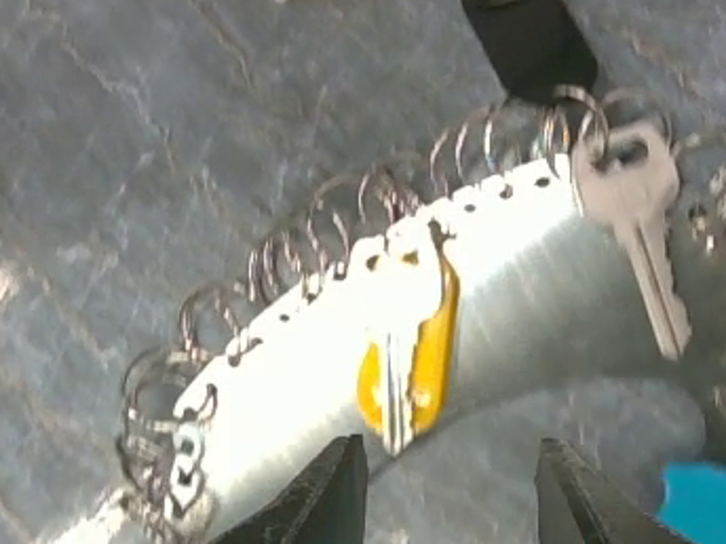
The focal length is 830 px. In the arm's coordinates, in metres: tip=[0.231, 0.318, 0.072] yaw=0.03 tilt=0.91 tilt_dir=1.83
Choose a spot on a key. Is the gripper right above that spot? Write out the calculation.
Key: at (627, 190)
Where the gripper would land: (520, 432)
Error right in the picture: about 0.028 m
Error up in the picture: about 0.057 m
Picture right, in the arm's axes = (cos(yaw), sin(yaw)) = (cos(0.03), sin(0.03)) = (1.000, 0.030)
Picture up, in the arm's axes = (-sin(yaw), cos(yaw)) = (-0.030, 1.000)
Move = error right * picture right + error up * picture up = 0.028 * (1.000, 0.030) + 0.057 * (-0.030, 1.000) = (0.026, 0.058) m
Goal = tip + move = (0.231, 0.318) + (0.026, 0.058) = (0.257, 0.376) m
Distance to move = sqrt(0.026^2 + 0.058^2) = 0.064 m
Lined up (within 0.02 m)? 0.064 >= 0.02, so no
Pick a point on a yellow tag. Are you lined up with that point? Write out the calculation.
Yellow tag: at (431, 370)
Where the gripper would land: (520, 432)
Error right in the picture: about -0.023 m
Error up in the picture: about 0.016 m
Picture right, in the arm's axes = (cos(yaw), sin(yaw)) = (cos(0.03), sin(0.03)) = (1.000, 0.030)
Picture up, in the arm's axes = (-sin(yaw), cos(yaw)) = (-0.030, 1.000)
Move = error right * picture right + error up * picture up = -0.023 * (1.000, 0.030) + 0.016 * (-0.030, 1.000) = (-0.023, 0.015) m
Goal = tip + move = (0.231, 0.318) + (-0.023, 0.015) = (0.208, 0.333) m
Distance to move = sqrt((-0.023)^2 + 0.015^2) = 0.027 m
Lined up (within 0.02 m)? 0.027 >= 0.02, so no
